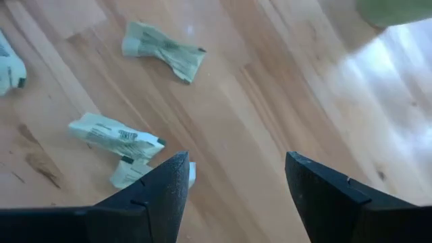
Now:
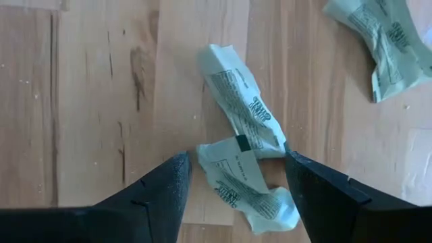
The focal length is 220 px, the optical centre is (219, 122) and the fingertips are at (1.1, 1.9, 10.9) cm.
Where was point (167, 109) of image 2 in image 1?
[76, 173]
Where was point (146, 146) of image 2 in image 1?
[80, 202]
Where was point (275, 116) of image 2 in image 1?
[141, 129]
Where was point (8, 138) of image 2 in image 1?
out of view
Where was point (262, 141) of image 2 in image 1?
[142, 149]
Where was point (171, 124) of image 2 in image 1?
[85, 179]
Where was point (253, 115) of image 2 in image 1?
[125, 141]
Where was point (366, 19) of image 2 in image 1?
[147, 48]
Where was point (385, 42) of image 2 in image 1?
[166, 52]
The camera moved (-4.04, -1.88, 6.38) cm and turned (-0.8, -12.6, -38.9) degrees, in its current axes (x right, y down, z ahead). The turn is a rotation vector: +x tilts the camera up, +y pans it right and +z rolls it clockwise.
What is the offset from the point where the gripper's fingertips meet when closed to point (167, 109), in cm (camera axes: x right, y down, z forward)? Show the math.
In image 1: (76, 173)
Lens distortion: small
Without the rotation = (76, 173) rotated by (0.8, 12.6, 38.9) degrees = (135, 89)
Disparity in x = 135 - 167 = -32 px
Pixels from centre = 135 - 219 = -84 px
Depth = (focal length · move right - pixels from centre · move ahead) / disparity = (220 · (-4.04) - (-84) · 6.38) / (-32) = (-888.8 - (-535.92)) / (-32) = -352.88 / (-32) = 11.0 cm
Right of the camera = (x - centre x) · depth / focal length = (167 - 219) · 11.0 / 220 = -2.6 cm
Down from the camera = (y - centre y) · depth / focal length = (109 - 122) · 11.0 / 220 = -0.7 cm
From the fingertips = (right, down, depth) - fingertips = (-2.6, -0.7, 11.0) - (1.1, 1.9, 10.9) = (-3.7, -2.6, 0.1) cm
Between the fingers? no
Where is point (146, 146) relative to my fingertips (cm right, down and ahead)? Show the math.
In image 1: (80, 202)
Lens distortion: small
Without the rotation = (80, 202) rotated by (0.8, 12.6, 38.9) degrees = (122, 112)
Disparity in y = 112 - 146 = -34 px
Pixels from centre = 112 - 122 = -10 px
Depth = (focal length · move down - pixels from centre · move ahead) / disparity = (220 · (-1.88) - (-10) · 6.38) / (-34) = (-413.6 - (-63.8)) / (-34) = -349.8 / (-34) = 10.3 cm
Right of the camera = (x - centre x) · depth / focal length = (146 - 219) · 10.3 / 220 = -3.4 cm
Down from the camera = (y - centre y) · depth / focal length = (146 - 122) · 10.3 / 220 = 1.1 cm
From the fingertips = (right, down, depth) - fingertips = (-3.4, 1.1, 10.3) - (1.1, 1.9, 10.9) = (-4.5, -0.8, -0.6) cm
Between the fingers? maybe
